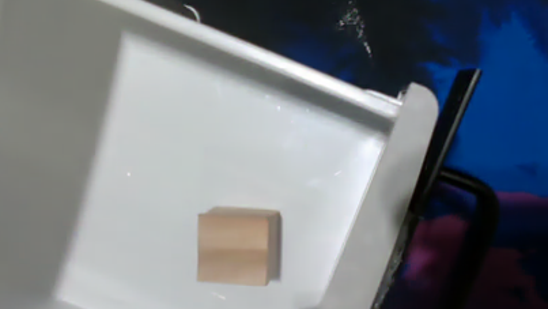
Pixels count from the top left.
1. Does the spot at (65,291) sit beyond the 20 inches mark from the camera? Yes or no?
No
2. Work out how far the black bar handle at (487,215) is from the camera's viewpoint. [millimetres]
364 millimetres
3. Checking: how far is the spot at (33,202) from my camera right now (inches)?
12.8 inches
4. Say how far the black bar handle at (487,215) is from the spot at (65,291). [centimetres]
24.8 centimetres
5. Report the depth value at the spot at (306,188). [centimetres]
30.2 centimetres
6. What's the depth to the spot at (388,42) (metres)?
0.368 metres
